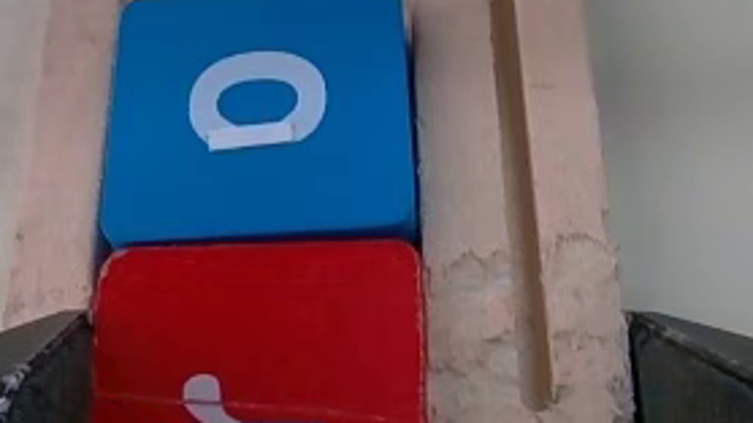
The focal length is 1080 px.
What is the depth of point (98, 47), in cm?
11.6
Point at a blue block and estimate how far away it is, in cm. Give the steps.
Pixel: (258, 126)
Edges: (111, 114), (409, 106)
Apparent span = sqrt((409 - 111)^2 + (114 - 106)^2) = 298 px
True span: about 3.0 cm
Distance from the camera = focal length * true span / apparent span = 1080 * 3.0 / 298 = 10.9 cm
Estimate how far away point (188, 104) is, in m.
0.107
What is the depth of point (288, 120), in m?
0.105
